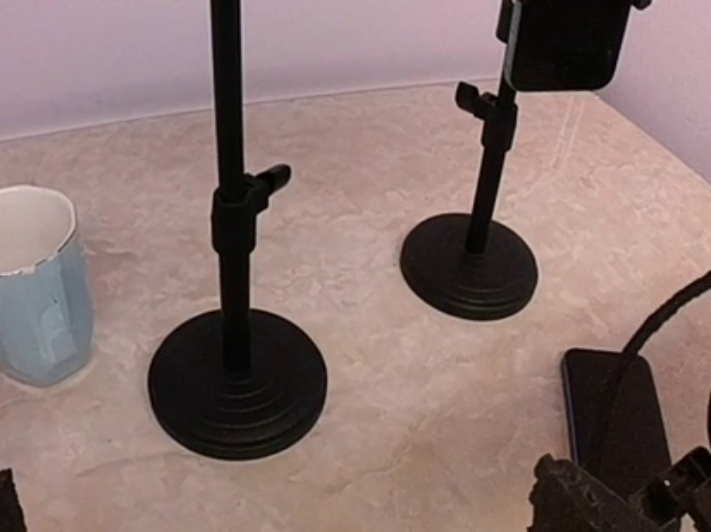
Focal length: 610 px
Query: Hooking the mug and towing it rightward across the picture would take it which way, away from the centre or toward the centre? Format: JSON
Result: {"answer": "toward the centre"}
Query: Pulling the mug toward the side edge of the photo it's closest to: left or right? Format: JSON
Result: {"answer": "left"}
